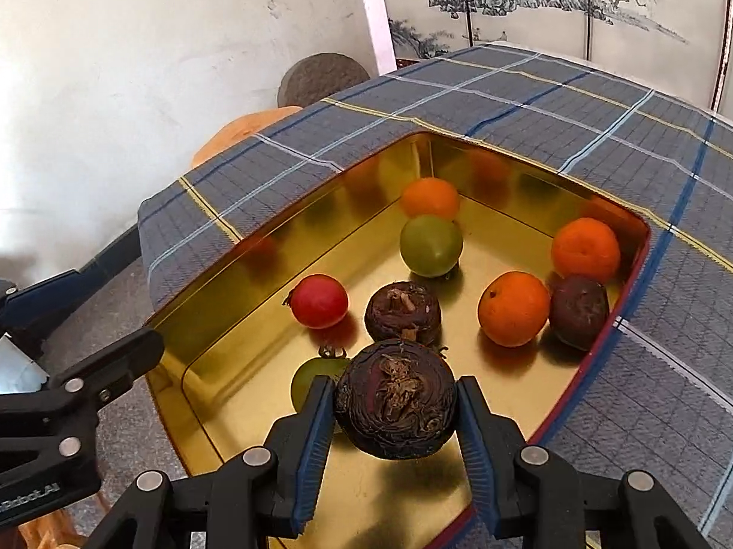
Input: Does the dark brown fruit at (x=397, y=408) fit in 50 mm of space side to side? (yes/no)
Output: yes
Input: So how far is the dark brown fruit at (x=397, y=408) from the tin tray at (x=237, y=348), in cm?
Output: around 14.4 cm
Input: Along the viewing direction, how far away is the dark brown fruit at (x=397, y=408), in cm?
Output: around 10.2 cm
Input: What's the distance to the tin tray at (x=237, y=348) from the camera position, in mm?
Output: around 210 mm
